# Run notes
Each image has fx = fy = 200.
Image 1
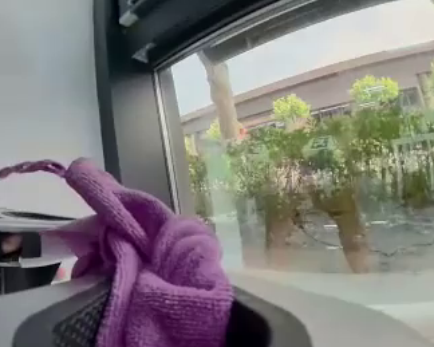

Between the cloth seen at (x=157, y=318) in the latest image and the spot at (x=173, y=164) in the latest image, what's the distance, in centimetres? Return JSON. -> {"value_cm": 32.9}
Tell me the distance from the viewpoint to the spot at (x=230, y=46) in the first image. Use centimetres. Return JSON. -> {"value_cm": 30.8}
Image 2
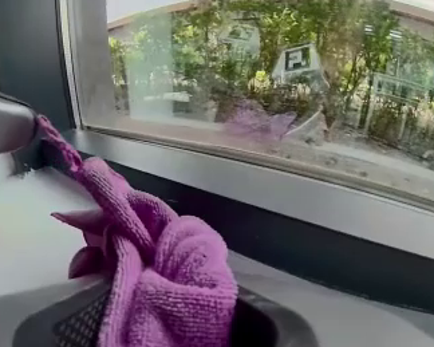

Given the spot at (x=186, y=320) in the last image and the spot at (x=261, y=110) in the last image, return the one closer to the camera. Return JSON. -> {"value": "spot at (x=186, y=320) in the last image"}
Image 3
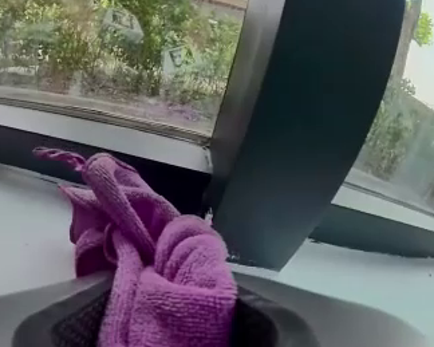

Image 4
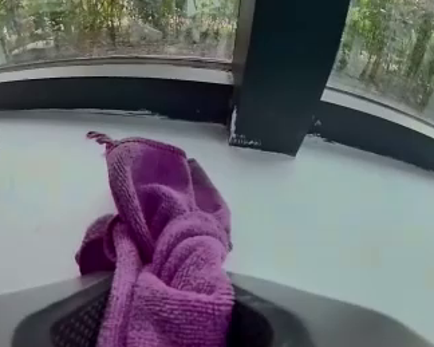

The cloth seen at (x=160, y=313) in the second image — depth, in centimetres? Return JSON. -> {"value_cm": 6.7}
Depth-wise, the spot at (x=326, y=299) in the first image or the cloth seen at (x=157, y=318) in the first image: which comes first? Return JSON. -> {"value": "cloth seen at (x=157, y=318) in the first image"}
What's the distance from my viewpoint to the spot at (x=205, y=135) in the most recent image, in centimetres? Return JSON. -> {"value_cm": 22.6}
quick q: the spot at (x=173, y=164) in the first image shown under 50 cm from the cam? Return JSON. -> {"value": true}
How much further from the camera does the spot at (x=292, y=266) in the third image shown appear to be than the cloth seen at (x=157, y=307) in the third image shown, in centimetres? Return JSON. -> {"value_cm": 11.5}
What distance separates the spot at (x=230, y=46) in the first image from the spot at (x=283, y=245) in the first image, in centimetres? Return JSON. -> {"value_cm": 34.3}
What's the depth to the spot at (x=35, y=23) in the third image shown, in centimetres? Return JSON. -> {"value_cm": 15.8}
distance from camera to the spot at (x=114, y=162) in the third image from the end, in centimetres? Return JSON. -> {"value_cm": 19.2}
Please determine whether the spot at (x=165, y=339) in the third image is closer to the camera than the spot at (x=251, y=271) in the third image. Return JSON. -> {"value": true}
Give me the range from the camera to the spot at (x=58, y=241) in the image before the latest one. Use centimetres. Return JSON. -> {"value_cm": 11.7}
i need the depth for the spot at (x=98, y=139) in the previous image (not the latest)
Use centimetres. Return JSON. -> {"value_cm": 16.7}
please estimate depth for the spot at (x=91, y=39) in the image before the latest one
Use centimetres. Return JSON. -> {"value_cm": 18.4}
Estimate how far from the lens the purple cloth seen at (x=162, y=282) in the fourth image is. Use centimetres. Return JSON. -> {"value_cm": 7.9}
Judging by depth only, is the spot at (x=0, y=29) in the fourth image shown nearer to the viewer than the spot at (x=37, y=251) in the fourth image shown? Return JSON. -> {"value": false}
